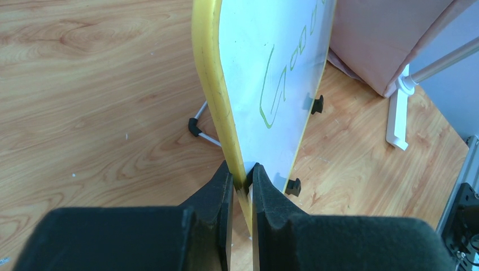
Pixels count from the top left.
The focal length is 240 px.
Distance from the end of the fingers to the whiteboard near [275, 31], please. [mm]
79 mm.

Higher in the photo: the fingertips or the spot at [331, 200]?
The fingertips.

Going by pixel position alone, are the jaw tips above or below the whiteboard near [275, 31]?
Below.

